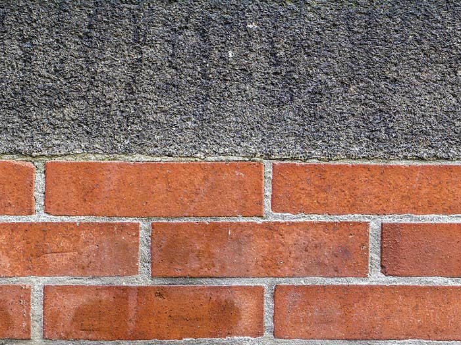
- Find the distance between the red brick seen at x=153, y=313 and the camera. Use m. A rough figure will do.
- ~0.58 m
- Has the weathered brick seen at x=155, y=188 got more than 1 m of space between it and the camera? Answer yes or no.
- No
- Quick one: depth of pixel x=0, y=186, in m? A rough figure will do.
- ~0.58 m
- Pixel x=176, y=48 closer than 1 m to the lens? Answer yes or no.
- Yes
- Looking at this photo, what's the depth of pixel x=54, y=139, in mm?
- ~579 mm
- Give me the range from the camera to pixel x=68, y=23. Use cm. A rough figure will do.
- ~57 cm
